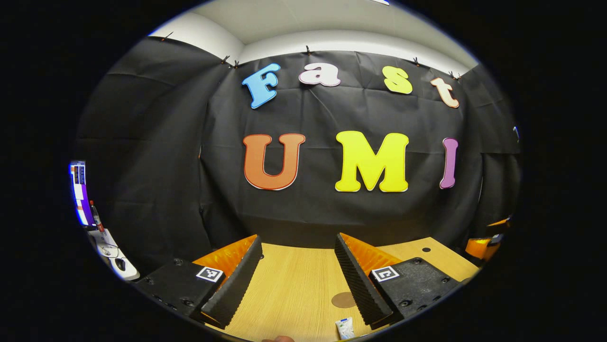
Do you think the point at <240, 191> or the light wooden desktop at <293, 280> is closer to the camera?
=> light wooden desktop at <293, 280>
How much distance separates the camera from the point at <357, 202> in meters?
=> 0.579
What's the camera's distance to the point at <325, 114> in meters?
=> 0.628
Estimate the depth separation of the point at <251, 119> relative to the point at <335, 121>. (in meters)
=> 0.093
